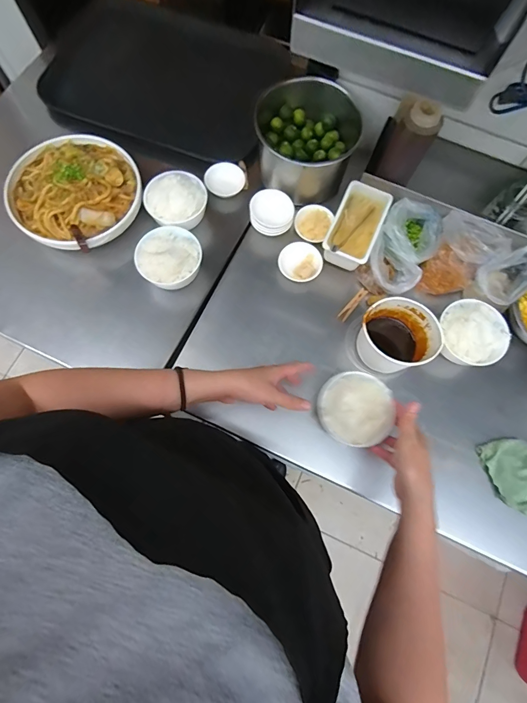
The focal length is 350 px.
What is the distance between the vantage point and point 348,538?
49.99 inches

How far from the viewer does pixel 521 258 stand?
0.583m

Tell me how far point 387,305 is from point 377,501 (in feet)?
1.006

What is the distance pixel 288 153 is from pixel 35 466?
0.615 m

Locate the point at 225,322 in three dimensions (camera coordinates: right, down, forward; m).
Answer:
(-0.063, -0.049, 0.588)

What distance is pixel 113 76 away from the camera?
74.8 centimetres

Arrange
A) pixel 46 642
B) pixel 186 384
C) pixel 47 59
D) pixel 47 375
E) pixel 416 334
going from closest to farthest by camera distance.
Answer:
pixel 46 642
pixel 47 375
pixel 186 384
pixel 416 334
pixel 47 59

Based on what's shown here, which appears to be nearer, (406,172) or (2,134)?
(406,172)

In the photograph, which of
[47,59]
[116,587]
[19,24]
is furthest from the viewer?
[19,24]

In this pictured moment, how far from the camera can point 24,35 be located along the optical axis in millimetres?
1039

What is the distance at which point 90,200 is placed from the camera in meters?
0.590

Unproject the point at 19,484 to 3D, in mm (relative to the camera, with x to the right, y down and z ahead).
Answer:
(-124, 68, 179)

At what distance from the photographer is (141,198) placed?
0.611 metres

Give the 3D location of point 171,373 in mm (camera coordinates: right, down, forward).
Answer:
(-108, 26, 415)

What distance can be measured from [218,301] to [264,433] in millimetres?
238

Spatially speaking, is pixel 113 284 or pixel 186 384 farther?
pixel 113 284

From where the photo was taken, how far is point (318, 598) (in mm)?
216

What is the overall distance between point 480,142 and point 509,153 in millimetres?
50

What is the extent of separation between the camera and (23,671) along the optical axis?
5.50 inches

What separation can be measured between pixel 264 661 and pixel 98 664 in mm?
76

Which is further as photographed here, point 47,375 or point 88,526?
point 47,375

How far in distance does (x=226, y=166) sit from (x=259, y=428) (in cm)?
48.5

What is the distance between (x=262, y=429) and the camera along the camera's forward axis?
0.604m
